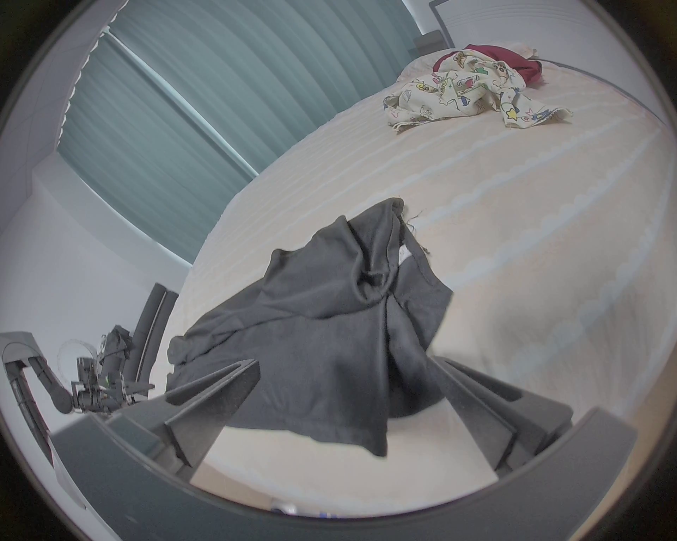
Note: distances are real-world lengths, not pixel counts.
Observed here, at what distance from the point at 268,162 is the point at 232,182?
1.313 feet

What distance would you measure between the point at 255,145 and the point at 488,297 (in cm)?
173.9

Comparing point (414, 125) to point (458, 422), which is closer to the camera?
point (458, 422)

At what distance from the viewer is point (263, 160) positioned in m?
1.36

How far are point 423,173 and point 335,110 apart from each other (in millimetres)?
1436

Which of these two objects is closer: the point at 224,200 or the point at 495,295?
the point at 495,295

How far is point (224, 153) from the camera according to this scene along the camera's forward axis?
122.8cm

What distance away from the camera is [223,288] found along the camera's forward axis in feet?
1.29

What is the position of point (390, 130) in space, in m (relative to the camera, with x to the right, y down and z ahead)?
(0.125, -0.337, 0.362)

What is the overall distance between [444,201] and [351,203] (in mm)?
140

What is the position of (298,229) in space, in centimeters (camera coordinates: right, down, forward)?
(-7.2, -7.4, 32.3)

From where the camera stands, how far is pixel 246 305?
0.26 metres

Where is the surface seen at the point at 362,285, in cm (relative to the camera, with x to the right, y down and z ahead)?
(1.9, 1.2, 14.7)

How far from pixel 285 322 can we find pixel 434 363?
0.16m

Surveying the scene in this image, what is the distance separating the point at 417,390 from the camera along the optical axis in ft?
0.32

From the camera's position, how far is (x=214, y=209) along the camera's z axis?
1624 millimetres

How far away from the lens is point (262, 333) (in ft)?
0.69

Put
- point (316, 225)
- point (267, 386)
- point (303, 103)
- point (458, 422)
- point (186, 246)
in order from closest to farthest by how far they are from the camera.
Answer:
point (458, 422) < point (267, 386) < point (316, 225) < point (303, 103) < point (186, 246)

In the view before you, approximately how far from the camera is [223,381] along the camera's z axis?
6.1 centimetres

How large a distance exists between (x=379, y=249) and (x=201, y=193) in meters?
2.04

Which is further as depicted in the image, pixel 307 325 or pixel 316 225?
pixel 316 225

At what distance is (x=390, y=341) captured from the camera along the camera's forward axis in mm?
122

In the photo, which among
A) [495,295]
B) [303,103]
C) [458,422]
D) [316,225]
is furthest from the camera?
[303,103]
